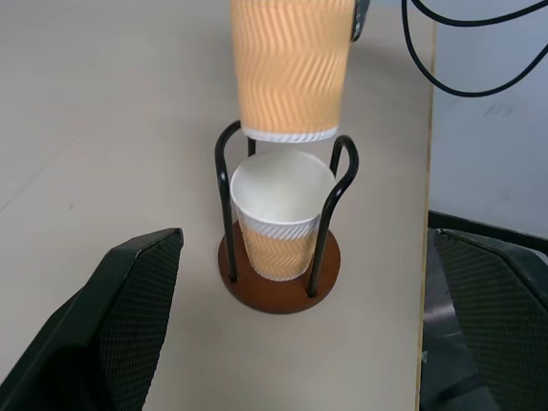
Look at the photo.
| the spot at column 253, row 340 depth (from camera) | 28 cm |
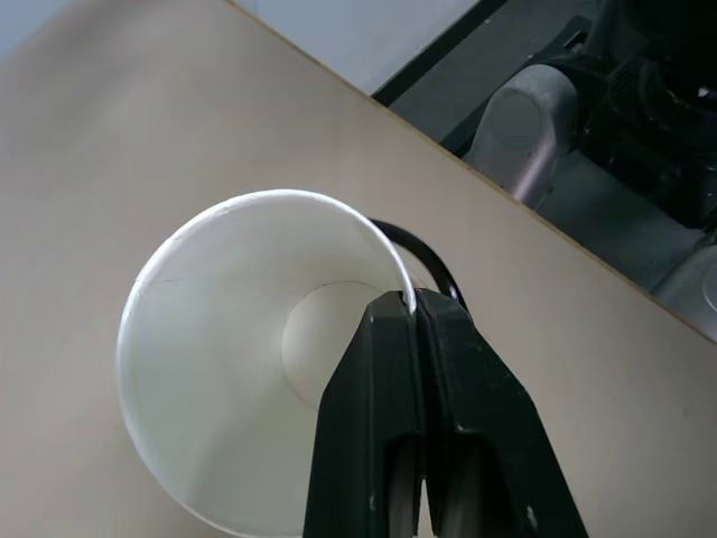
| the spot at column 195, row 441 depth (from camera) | 11 cm |
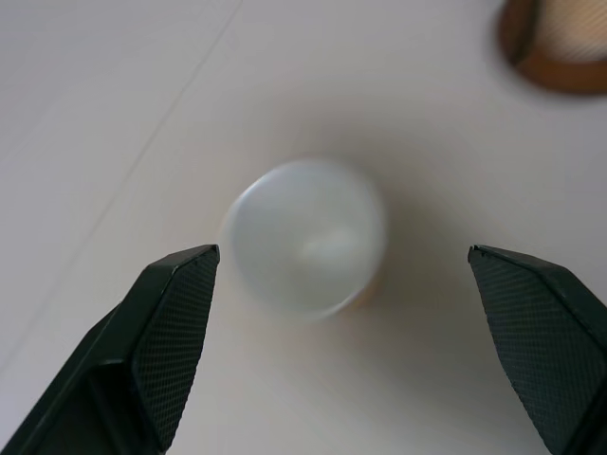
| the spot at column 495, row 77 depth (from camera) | 26 cm |
